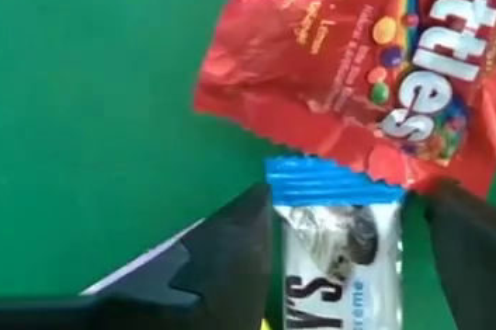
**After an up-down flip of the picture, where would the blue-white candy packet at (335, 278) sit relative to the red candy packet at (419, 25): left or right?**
left

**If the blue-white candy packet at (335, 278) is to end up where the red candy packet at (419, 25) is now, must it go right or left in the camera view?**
right

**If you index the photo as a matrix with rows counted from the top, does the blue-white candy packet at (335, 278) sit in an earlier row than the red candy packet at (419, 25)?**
no

